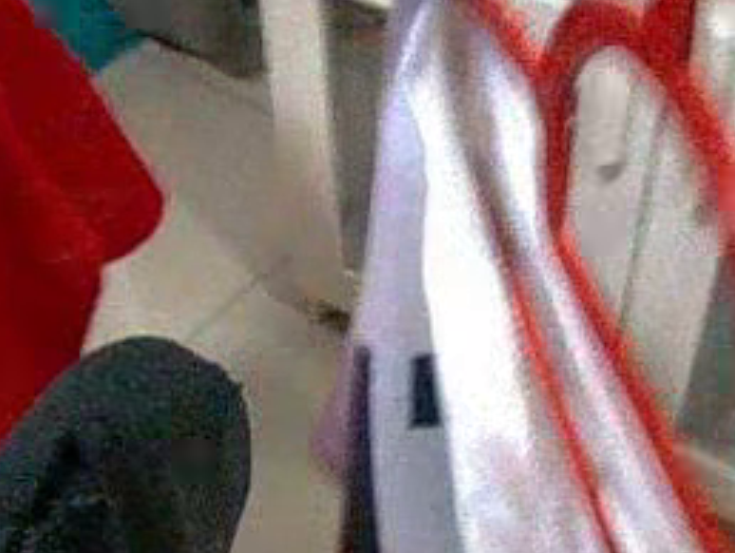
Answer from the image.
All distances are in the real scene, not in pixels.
The distance of the spot at pixel column 9, row 537 from the spot at pixel column 217, row 468 is about 26 mm.
A string stretched from the spot at pixel column 294, row 280 to the spot at pixel column 78, row 95 would measure 761 mm.
Seen from the camera, the spot at pixel column 78, row 95 lies at a depth of 485 mm.
The camera is separated from the spot at pixel column 9, row 537 by 72 mm.
The scene depth at the spot at pixel column 217, row 468 is 97 mm.
From the viewpoint of this photo, the spot at pixel column 294, row 280 is 1241 mm away.
